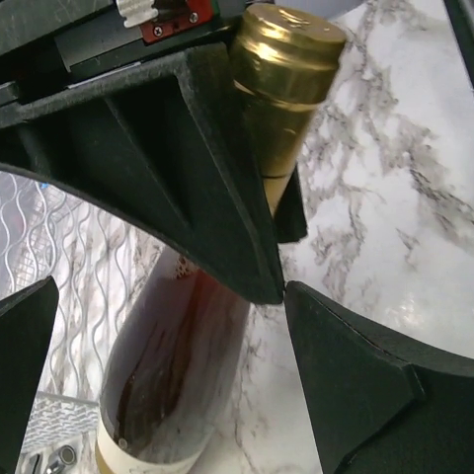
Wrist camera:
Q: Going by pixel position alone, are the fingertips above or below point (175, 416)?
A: above
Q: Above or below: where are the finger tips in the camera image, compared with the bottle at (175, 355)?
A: above
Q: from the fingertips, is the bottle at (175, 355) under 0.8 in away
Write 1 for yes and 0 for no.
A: 0
